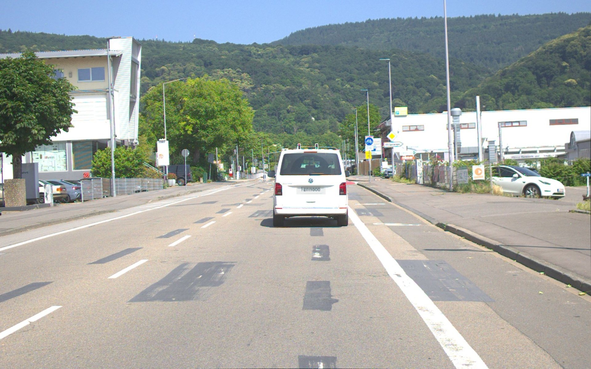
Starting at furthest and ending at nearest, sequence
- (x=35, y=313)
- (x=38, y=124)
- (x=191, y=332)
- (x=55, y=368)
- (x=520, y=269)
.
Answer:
(x=38, y=124), (x=520, y=269), (x=35, y=313), (x=191, y=332), (x=55, y=368)

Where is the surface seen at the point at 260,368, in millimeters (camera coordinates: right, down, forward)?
(-251, 1404, 7939)

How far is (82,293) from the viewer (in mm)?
13190

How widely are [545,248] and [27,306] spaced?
8811mm

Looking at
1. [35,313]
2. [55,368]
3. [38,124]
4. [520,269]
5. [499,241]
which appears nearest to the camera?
[55,368]

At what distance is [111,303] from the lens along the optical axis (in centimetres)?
1205

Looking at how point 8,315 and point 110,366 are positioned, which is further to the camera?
point 8,315

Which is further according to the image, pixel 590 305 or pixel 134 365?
pixel 590 305

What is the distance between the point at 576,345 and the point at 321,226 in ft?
57.3

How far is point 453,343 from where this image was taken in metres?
9.03

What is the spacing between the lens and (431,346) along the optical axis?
8.83 metres

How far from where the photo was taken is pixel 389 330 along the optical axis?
9.77m

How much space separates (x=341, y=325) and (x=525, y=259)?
7218 mm

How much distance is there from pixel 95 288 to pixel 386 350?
6.06 metres

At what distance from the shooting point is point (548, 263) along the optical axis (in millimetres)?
15000

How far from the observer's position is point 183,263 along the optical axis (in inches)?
680

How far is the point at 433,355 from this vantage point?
332 inches

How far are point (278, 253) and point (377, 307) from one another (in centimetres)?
741

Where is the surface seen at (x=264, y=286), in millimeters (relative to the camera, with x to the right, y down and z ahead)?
(-377, 1364, 13731)

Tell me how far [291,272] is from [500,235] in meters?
6.99

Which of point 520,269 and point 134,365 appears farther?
point 520,269

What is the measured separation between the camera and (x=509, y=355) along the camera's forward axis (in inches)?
334

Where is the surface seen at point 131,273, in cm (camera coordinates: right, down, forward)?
(-240, 137, 1565)
